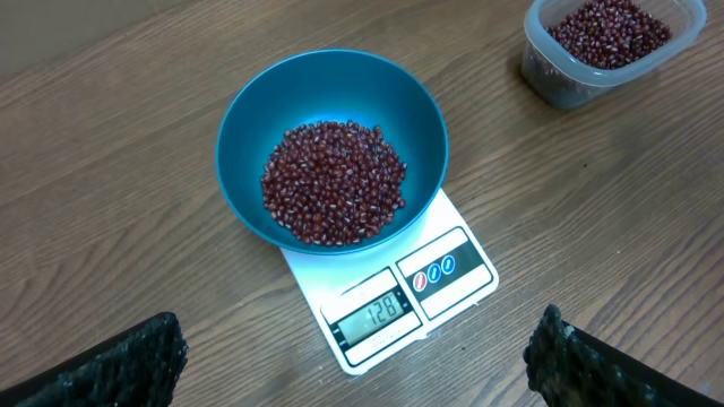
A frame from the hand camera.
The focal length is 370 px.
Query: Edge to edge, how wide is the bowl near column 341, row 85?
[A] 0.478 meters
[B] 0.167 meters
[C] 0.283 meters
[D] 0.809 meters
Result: [B]
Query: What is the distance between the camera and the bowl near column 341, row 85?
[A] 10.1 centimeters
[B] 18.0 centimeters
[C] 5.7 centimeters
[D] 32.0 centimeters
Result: [D]
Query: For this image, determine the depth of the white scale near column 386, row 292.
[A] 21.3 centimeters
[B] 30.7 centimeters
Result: [B]
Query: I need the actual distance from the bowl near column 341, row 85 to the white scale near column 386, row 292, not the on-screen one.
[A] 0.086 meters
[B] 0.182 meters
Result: [B]
